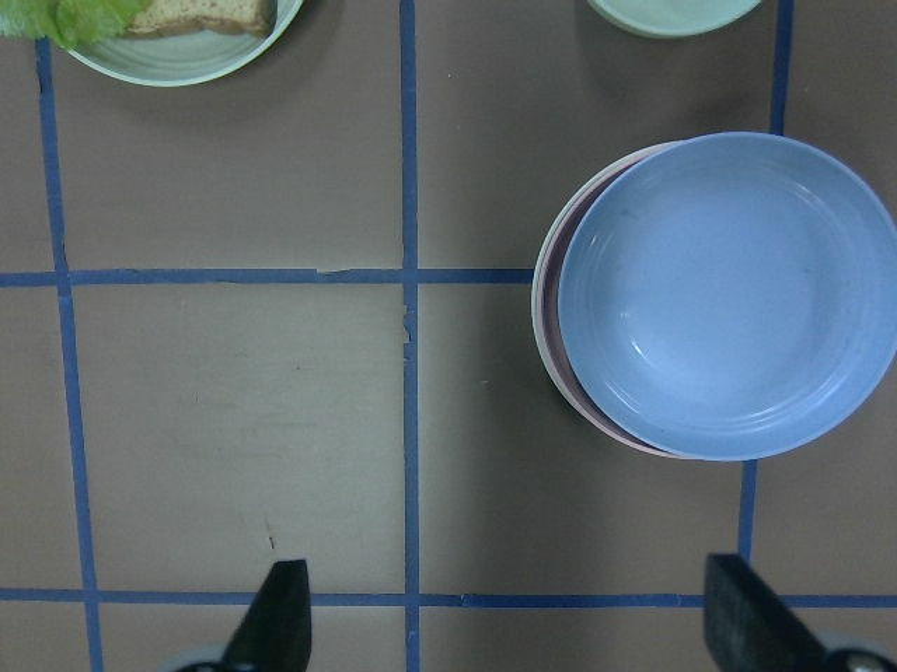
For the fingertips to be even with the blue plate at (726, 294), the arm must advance 282 mm.
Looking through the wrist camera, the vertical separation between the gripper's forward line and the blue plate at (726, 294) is 57 mm up.
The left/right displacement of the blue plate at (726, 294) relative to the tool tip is 172 mm right.
